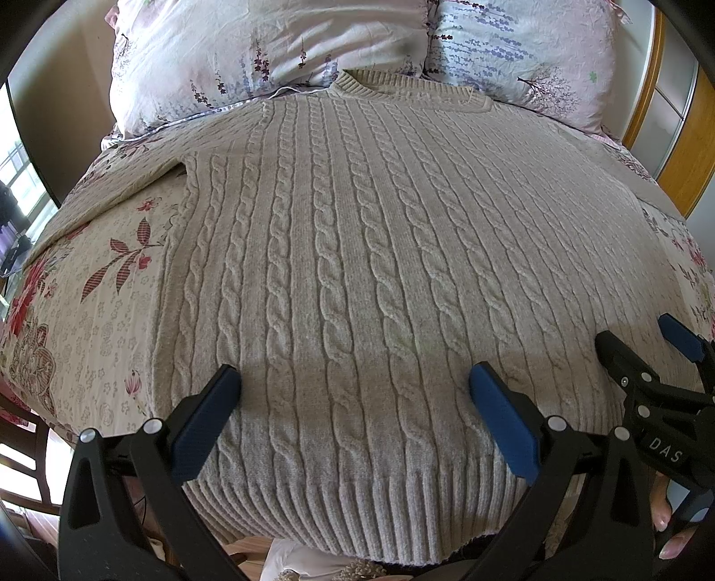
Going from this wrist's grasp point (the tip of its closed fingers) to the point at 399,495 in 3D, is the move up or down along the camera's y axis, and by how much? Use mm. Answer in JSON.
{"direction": "down", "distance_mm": 42}

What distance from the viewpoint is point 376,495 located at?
8.2cm

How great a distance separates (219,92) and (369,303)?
0.371 meters

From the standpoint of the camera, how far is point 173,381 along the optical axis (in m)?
0.105

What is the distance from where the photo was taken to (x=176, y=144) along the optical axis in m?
0.250

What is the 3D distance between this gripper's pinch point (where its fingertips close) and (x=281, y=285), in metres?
0.053

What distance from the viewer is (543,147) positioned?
0.761ft

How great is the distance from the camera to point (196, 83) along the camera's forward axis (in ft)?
0.799

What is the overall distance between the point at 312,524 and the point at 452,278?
0.424 ft

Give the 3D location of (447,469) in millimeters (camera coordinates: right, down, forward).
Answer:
(35, 68, 86)

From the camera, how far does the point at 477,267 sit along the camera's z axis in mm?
136

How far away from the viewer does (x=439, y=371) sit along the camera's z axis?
108mm

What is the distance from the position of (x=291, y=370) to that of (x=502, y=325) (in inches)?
3.89

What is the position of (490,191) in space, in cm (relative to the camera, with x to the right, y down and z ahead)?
(9.8, -7.3, 17.4)

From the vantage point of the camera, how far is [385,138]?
0.214 m

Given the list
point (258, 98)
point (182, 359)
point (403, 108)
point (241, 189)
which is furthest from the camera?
point (258, 98)

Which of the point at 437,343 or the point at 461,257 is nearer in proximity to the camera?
the point at 437,343

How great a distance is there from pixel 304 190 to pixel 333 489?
16.8 centimetres

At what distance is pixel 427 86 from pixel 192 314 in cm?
39.2

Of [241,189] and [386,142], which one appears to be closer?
[241,189]

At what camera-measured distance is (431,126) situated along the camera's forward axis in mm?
235

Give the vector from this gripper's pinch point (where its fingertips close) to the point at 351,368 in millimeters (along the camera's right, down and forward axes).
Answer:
(-2, -4, -20)

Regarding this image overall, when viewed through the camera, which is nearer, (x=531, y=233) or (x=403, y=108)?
(x=531, y=233)

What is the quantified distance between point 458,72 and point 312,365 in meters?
0.441

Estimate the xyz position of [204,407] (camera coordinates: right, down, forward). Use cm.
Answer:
(-5.1, 3.8, 7.6)

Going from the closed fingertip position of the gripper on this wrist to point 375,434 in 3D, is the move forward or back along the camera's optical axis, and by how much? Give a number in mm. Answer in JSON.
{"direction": "back", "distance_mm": 35}

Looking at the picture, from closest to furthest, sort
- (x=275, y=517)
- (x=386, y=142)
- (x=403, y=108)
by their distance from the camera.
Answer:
1. (x=275, y=517)
2. (x=386, y=142)
3. (x=403, y=108)
